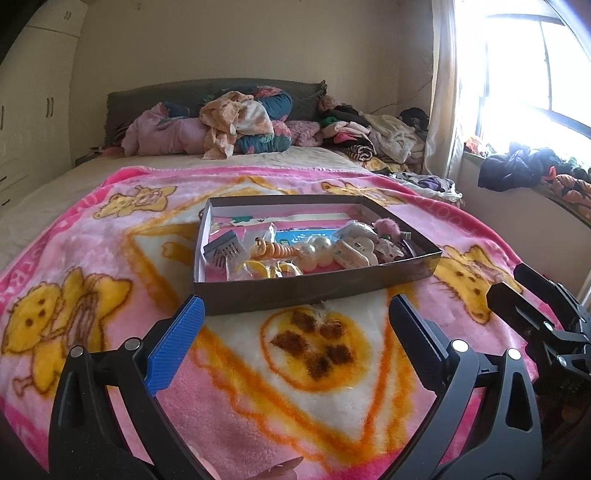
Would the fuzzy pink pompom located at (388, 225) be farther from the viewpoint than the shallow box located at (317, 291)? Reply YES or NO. YES
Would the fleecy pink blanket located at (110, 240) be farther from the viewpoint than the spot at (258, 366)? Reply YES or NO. YES
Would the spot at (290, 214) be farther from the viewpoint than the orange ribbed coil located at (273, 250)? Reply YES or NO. YES
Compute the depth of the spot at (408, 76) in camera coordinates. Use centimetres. It's roughly 177.7 cm from the lens.
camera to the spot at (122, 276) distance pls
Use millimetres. That's 215 mm.
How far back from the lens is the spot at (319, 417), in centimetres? 12.2 cm, roughly.
